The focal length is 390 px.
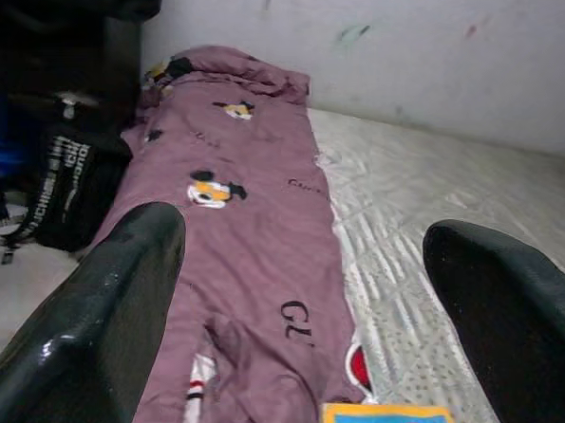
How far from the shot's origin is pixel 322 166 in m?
1.050

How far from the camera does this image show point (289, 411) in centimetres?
40.9

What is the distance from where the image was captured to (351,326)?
0.563m

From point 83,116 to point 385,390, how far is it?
1000 millimetres

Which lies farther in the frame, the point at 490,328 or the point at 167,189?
the point at 167,189

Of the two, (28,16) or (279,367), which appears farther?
(28,16)

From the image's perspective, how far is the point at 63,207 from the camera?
1039mm

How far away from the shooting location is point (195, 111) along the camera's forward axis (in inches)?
42.25

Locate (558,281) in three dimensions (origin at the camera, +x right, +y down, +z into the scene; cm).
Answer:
(4.7, 1.2, 6.6)

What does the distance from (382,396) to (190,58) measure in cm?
114.2

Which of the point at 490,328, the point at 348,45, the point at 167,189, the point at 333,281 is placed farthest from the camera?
the point at 348,45

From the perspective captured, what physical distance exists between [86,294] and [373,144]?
1285 mm

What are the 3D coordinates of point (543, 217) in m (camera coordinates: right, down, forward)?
(0.762, 0.018, 1.117)

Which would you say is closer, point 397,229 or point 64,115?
point 397,229

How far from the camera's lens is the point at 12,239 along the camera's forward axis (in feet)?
3.480

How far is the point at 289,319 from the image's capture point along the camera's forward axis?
21.68 inches

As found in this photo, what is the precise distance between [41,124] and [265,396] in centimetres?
98.7

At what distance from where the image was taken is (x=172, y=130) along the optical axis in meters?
0.958

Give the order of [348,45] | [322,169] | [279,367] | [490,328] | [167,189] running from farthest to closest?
[348,45], [322,169], [167,189], [279,367], [490,328]

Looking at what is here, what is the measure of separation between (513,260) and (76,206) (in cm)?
114.9

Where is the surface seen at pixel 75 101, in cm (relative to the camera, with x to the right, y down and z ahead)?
(-55.1, -29.5, 101.7)

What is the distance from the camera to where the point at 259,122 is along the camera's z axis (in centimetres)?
112.6

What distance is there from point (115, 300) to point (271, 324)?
1.613 feet
